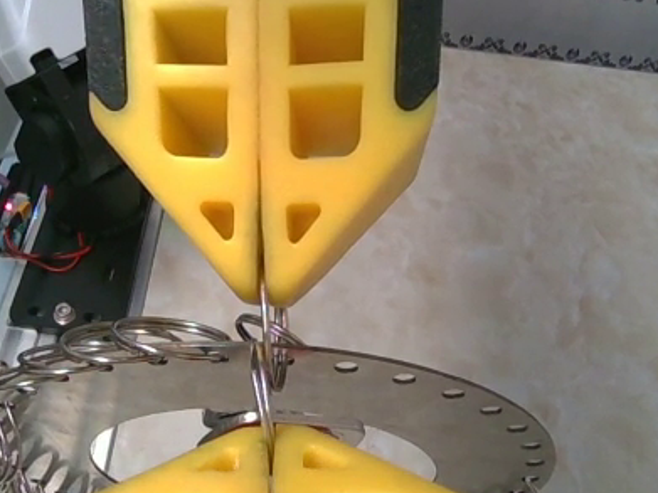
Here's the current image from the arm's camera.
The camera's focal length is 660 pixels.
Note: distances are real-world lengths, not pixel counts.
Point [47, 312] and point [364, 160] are 37 cm apart.
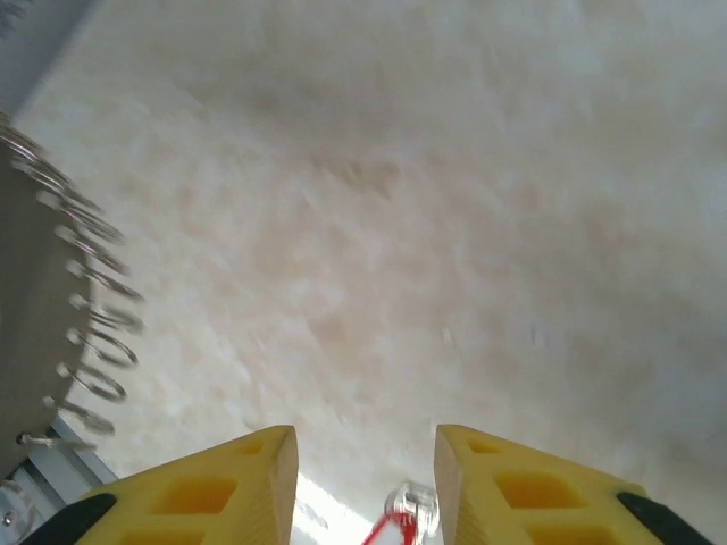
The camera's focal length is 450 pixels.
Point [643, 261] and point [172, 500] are 25 cm apart.
